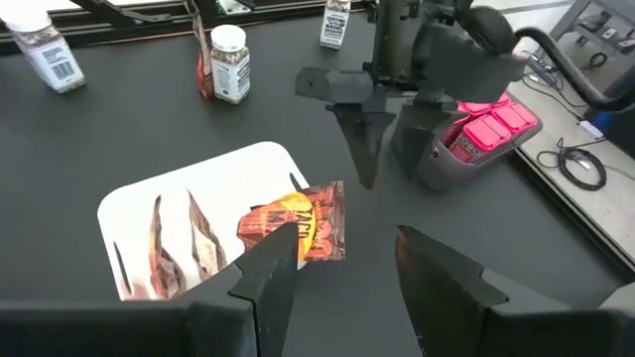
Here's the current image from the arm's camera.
In the end effector frame, what up/down move lines me up with the white-capped jar @ column 230, row 51? Answer in a sentence.
Answer:
It's 6.8 cm up.
Check whether the white-capped jar @ column 230, row 51 lies right of the TCP.
Answer:
No
Along the approach direction, how far must the gripper still advance to reach the white-capped jar @ column 230, row 51? Answer in a sentence.
Answer:
It's 36.9 cm.
